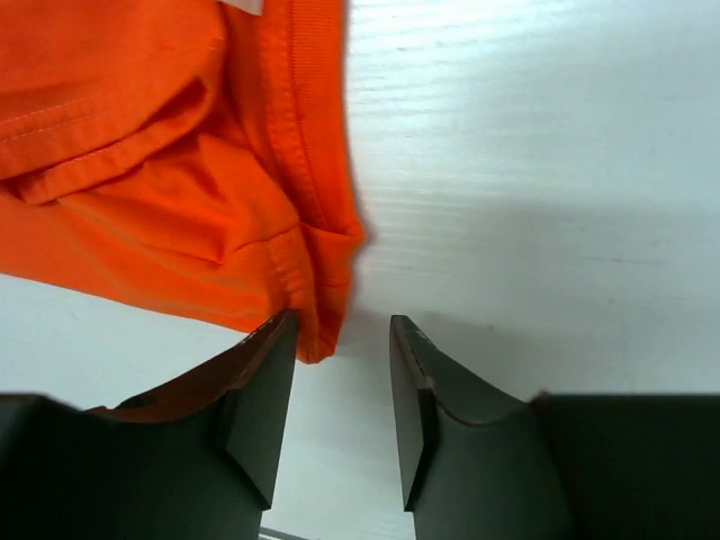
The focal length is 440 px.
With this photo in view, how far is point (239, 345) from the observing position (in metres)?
0.109

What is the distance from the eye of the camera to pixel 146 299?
196 millimetres

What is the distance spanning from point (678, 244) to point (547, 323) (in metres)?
0.047

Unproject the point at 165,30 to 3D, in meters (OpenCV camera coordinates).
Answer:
(-0.066, -0.084, 0.149)

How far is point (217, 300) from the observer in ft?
0.595

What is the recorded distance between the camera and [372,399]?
0.623ft

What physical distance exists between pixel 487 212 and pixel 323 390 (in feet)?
0.345

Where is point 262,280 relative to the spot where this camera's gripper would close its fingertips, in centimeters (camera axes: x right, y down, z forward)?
(-2.9, -1.5, 1.1)

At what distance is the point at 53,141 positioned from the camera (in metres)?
0.177

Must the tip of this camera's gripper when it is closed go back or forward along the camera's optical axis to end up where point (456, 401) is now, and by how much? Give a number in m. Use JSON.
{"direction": "back", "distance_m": 0.073}

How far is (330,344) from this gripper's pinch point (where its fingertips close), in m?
0.031

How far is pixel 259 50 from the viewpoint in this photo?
0.480ft

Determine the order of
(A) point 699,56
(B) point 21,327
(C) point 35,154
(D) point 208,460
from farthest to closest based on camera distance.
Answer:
(B) point 21,327 > (C) point 35,154 > (A) point 699,56 > (D) point 208,460

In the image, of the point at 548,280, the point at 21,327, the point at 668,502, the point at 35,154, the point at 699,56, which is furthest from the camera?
the point at 21,327

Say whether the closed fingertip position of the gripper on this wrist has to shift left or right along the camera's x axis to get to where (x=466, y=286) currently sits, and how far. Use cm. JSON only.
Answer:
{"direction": "right", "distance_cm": 4.5}

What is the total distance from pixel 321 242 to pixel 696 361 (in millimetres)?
134

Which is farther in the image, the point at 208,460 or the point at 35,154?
the point at 35,154

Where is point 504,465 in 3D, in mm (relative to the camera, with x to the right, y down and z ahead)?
(15, 20, 46)

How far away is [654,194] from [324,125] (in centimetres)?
10.7

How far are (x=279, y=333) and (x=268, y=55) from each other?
0.093 m

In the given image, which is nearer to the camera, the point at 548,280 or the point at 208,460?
the point at 208,460

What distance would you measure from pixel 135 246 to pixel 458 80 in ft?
0.458

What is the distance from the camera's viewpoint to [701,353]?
0.144 meters

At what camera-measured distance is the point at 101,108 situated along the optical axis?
168 millimetres

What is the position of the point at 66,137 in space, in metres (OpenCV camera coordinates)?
(-0.118, -0.056, 0.176)

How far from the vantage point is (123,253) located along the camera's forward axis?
190 mm

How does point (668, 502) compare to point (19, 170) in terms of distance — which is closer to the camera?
point (668, 502)
